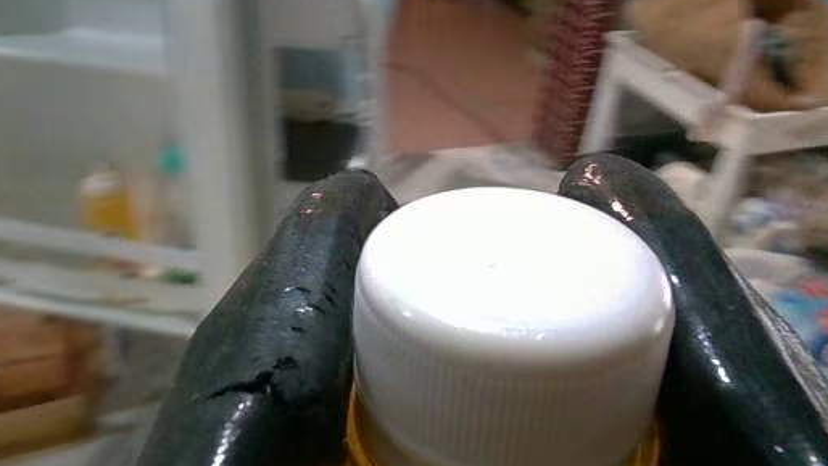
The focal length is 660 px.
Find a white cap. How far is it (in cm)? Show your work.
Location: (513, 312)
Endpoints: (356, 358), (664, 358)
Apparent size = 664 - 356 = 308 px
Real size ≈ 2.7 cm
Distance = focal length × real size / apparent size = 660 × 2.7 / 308 = 5.8 cm
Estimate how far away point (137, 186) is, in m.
0.801
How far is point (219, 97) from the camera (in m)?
0.687
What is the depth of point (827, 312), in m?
1.081
